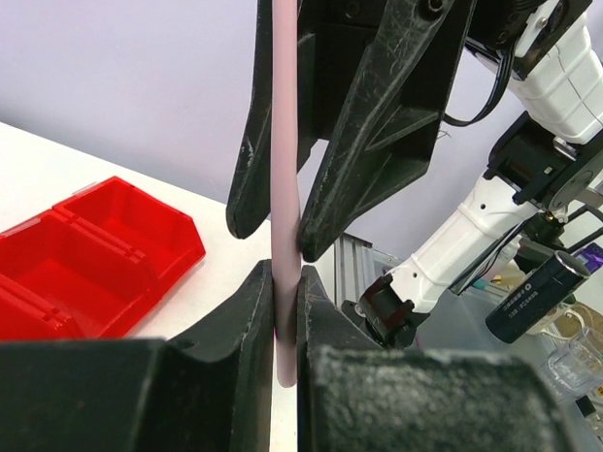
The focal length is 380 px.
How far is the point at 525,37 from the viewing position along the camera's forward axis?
22.6 centimetres

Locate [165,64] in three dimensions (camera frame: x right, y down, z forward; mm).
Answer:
(-240, -285, 670)

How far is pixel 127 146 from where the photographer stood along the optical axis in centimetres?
76.2

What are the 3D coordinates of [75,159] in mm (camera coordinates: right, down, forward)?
(-422, -124, 705)

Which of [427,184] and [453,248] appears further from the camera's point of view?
[427,184]

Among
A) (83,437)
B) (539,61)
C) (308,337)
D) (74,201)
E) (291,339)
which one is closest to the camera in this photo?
(83,437)

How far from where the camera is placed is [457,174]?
755mm

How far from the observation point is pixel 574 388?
67.0 centimetres

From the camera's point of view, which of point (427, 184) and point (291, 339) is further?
point (427, 184)

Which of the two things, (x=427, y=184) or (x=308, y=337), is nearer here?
(x=308, y=337)

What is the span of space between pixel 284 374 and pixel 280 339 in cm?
1.5

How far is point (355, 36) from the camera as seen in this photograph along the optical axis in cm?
14.7

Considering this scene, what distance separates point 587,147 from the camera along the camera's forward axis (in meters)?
0.382

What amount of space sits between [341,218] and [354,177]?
14mm

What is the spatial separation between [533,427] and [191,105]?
0.754m

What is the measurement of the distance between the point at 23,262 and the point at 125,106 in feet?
1.195

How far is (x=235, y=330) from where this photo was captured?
0.083m

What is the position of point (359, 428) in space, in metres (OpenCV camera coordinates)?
(0.005, 0.016, 0.030)

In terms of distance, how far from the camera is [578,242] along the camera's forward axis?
130.4 cm

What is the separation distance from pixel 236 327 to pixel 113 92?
0.753 metres

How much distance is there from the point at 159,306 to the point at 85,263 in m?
0.112

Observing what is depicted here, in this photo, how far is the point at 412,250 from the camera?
86.7 centimetres

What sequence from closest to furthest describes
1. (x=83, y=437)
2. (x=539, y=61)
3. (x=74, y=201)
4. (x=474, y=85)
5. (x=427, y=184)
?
(x=83, y=437), (x=539, y=61), (x=74, y=201), (x=474, y=85), (x=427, y=184)
